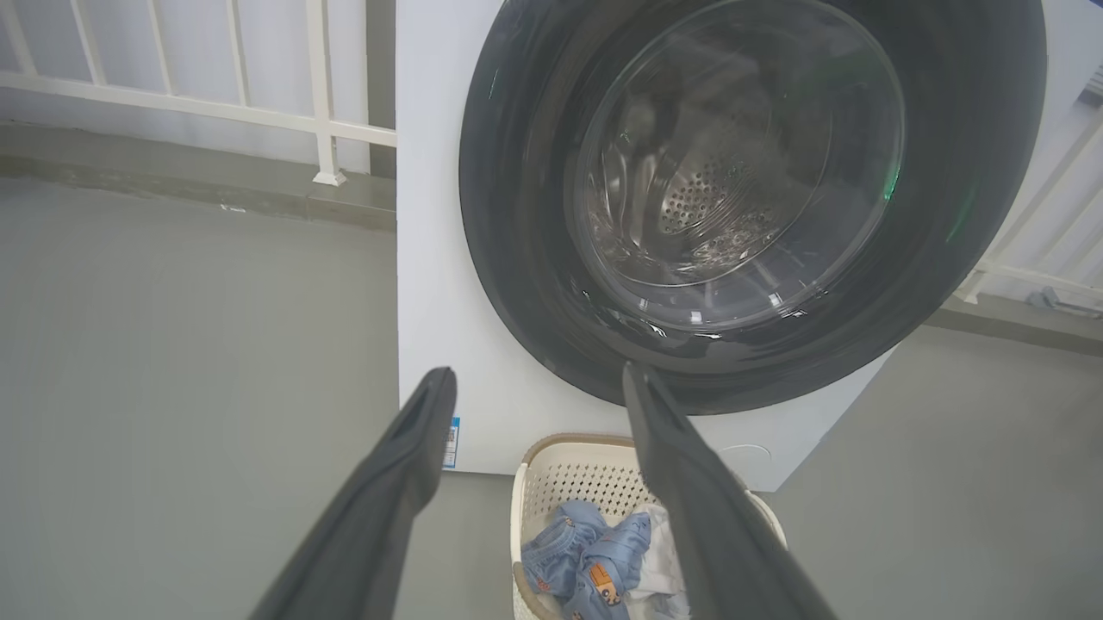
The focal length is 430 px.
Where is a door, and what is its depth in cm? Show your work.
Pixel: (516, 258)
Opposite edges: (460, 207), (1007, 207)
Span in the image = 1007 − 460 = 547 px
Physical span ≈ 46.8 cm
Depth = focal length × physical span ÷ span in the image = 430 × 46.8 ÷ 547 = 36.8 cm
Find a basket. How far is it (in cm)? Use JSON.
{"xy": [551, 481], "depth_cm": 56.3}
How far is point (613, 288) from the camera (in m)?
0.455
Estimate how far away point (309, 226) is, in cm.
109.8
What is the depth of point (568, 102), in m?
0.341
